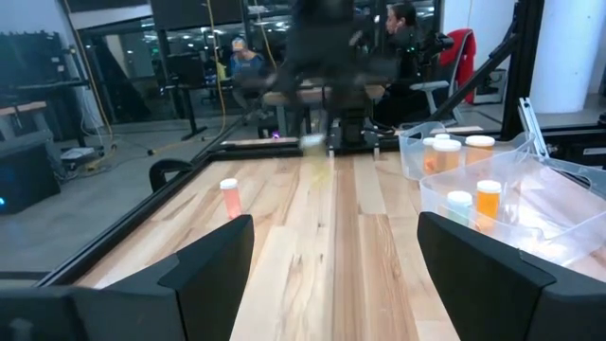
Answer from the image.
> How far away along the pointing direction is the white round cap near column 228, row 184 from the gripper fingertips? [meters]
About 0.352 m.
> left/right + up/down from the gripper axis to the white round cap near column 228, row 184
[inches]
Left 5.3 in; down 4.9 in.
